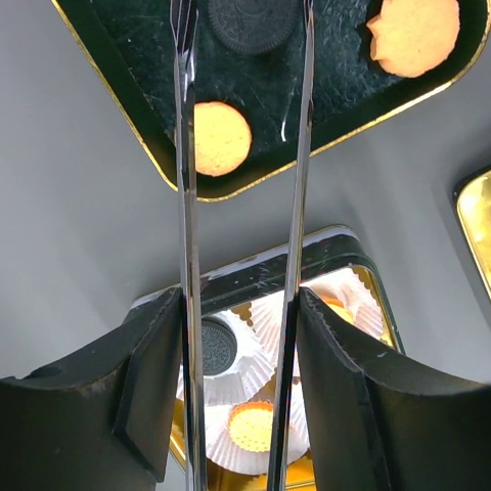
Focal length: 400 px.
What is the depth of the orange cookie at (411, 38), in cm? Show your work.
Actual size ~ 3.9 cm
Edges: (372, 38), (455, 38)
Size in the image = 455 - 372 = 83 px
Depth = focal length * actual size / size in the image = 400 * 3.9 / 83 = 18.8 cm
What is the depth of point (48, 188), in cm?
26.3
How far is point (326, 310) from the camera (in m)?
0.12
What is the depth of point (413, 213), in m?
0.25
